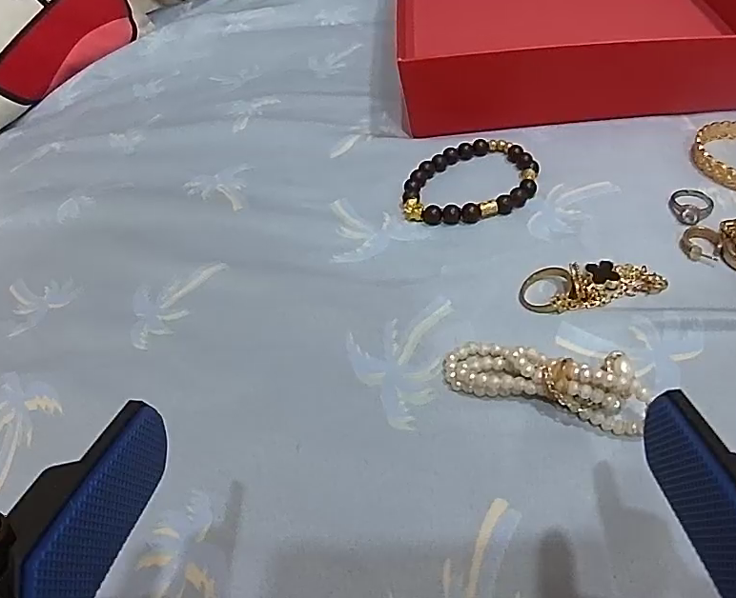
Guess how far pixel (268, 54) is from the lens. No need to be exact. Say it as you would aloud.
Four hundred thirty-seven millimetres
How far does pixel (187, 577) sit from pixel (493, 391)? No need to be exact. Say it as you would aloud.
One hundred eight millimetres
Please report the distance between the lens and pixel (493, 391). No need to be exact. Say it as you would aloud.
One hundred seventy-seven millimetres
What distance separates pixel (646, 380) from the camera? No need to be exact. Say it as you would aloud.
One hundred seventy millimetres
